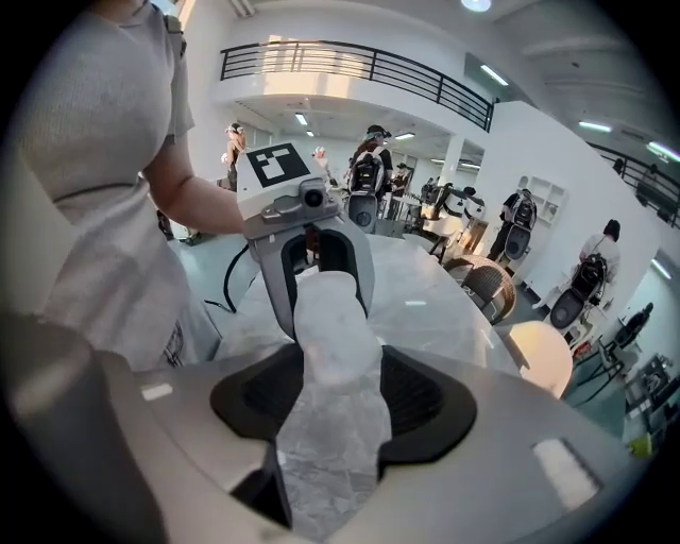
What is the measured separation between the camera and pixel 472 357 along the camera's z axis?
11.15 inches

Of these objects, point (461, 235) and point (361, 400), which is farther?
point (461, 235)

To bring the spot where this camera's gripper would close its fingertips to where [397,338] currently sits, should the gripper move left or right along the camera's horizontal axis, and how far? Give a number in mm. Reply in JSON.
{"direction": "right", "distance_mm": 122}

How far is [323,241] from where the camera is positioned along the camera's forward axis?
16.9 centimetres

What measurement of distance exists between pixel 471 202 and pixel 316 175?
383.9cm

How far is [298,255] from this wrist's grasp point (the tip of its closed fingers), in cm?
10.2

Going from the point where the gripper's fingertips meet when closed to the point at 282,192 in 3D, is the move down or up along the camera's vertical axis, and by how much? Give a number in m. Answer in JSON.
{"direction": "up", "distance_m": 0.125}

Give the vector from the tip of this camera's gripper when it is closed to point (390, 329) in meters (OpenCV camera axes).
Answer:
(0.109, 0.084, 0.228)

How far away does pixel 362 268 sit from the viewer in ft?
0.493

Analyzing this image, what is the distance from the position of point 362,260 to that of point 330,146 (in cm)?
782.2

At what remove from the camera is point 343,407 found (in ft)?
0.670

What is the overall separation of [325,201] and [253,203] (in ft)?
0.229

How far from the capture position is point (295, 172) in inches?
5.57

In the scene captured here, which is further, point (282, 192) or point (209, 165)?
point (209, 165)

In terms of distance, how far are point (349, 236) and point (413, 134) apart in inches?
205.01

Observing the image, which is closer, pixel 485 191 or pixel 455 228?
pixel 455 228

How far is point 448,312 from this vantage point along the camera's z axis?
39.3 cm

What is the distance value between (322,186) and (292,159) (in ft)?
0.159

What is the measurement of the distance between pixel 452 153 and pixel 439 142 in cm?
153.6

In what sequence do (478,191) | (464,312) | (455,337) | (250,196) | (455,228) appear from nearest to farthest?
(250,196) < (455,337) < (464,312) < (455,228) < (478,191)

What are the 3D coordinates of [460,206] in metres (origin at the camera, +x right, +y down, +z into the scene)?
(2.248, -1.184, 2.599)

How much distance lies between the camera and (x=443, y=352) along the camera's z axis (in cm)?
29.5

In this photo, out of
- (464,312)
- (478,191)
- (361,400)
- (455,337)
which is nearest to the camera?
(361,400)

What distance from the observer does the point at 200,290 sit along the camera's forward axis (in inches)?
48.48

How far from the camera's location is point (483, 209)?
2.750m

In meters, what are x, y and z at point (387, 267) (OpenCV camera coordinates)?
(0.149, -0.002, 0.545)

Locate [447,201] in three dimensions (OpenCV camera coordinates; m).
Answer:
(1.946, -1.252, 2.590)
